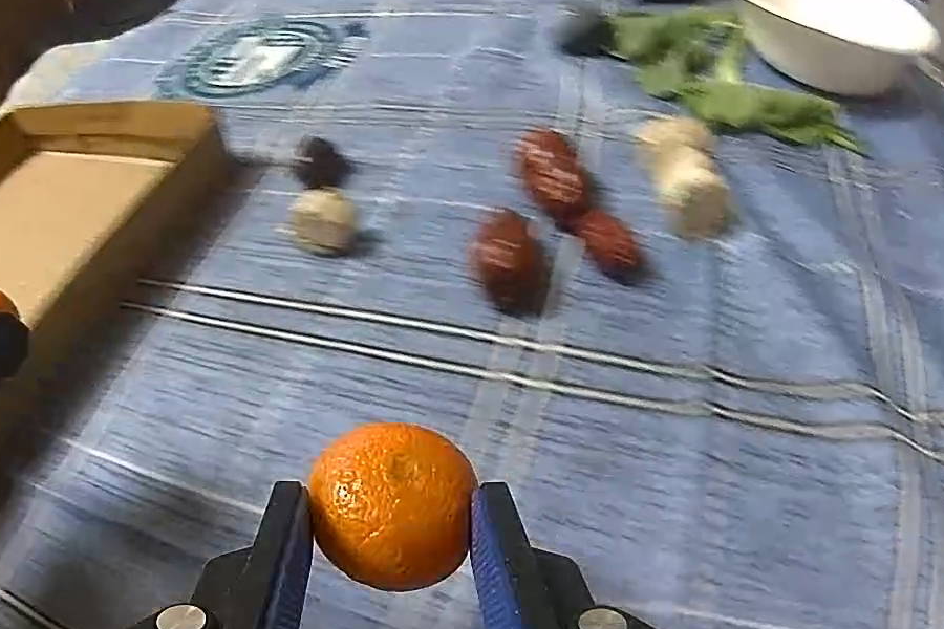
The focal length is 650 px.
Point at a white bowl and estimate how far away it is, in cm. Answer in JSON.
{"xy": [856, 52], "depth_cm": 25.6}
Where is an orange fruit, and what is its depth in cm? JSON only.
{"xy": [389, 487], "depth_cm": 11.7}
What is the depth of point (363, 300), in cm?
25.3
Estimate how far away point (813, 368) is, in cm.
19.3
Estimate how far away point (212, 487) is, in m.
0.21
